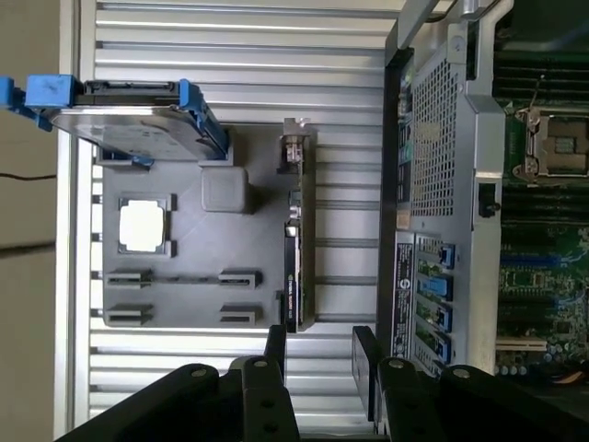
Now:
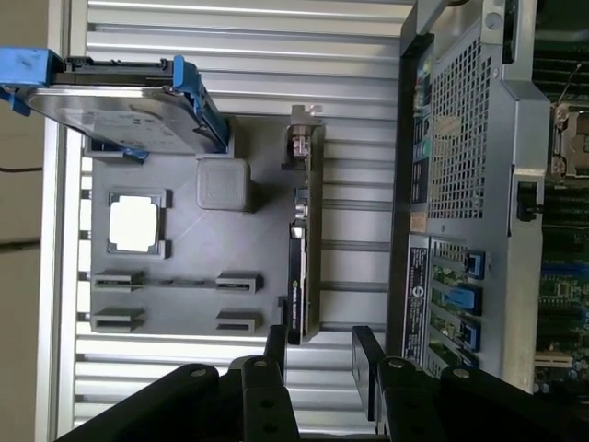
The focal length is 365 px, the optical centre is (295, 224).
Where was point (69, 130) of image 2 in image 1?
[81, 141]
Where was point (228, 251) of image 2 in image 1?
[229, 250]
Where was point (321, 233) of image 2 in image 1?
[315, 231]
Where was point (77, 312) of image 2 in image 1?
[91, 309]
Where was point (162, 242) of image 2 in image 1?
[168, 242]
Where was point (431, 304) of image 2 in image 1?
[416, 295]
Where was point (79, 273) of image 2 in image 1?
[92, 272]
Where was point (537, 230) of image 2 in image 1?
[496, 225]
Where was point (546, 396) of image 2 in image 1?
[523, 377]
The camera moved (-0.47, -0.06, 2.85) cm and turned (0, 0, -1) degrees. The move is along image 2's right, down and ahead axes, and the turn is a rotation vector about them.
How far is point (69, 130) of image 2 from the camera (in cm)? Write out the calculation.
In image 1: (81, 141)
Lens distortion: small
With the camera's turn undone = (81, 141) rotated by (0, 0, 1) degrees = (82, 137)
Parallax in x = 82 - 69 = 13 px
Pixels from centre = 82 - 295 = -213 px
Depth = (focal length × move right - pixels from centre × move ahead) / parallax = (365 × (-0.47) - (-213) × 2.85) / 13 = (-171.55 - (-607.05)) / 13 = 435.5 / 13 = 33.5 cm
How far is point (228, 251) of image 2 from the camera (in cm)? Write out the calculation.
In image 1: (229, 250)
Lens distortion: small
With the camera's turn undone = (229, 250) rotated by (0, 0, 1) degrees = (229, 249)
Parallax in y = 249 - 251 = -2 px, too small to triangulate
Estimated depth ≈ 34.1 cm
